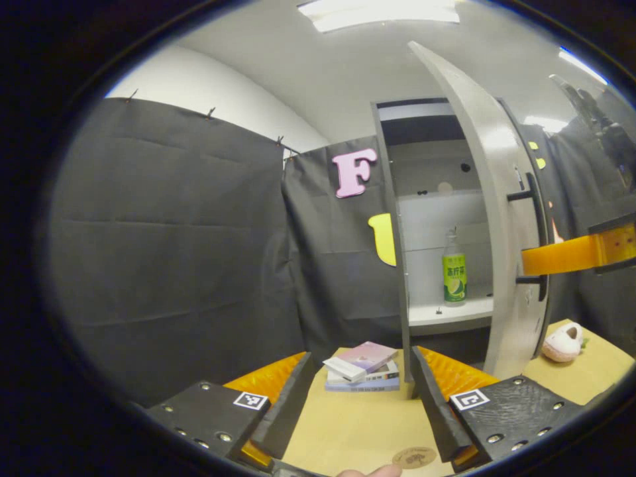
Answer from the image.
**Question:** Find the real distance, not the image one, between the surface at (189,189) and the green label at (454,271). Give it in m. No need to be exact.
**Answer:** ~1.13 m

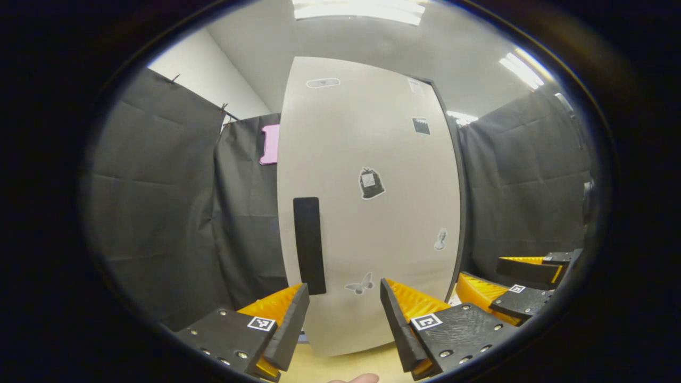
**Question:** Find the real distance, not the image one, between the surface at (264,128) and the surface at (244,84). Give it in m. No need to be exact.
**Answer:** ~0.59 m

